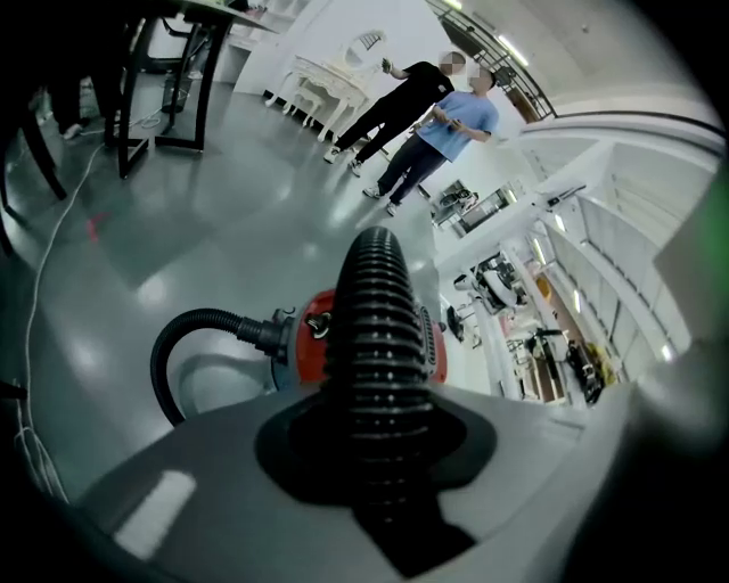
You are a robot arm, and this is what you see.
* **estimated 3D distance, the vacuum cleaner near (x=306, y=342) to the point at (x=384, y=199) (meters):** 2.0
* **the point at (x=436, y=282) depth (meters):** 1.7
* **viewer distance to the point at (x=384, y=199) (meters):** 1.9
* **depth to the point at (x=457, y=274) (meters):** 1.7
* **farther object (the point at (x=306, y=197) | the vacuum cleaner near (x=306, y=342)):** point at (x=306, y=197)
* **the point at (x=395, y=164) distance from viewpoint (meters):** 1.6
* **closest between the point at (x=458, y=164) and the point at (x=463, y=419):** point at (x=463, y=419)
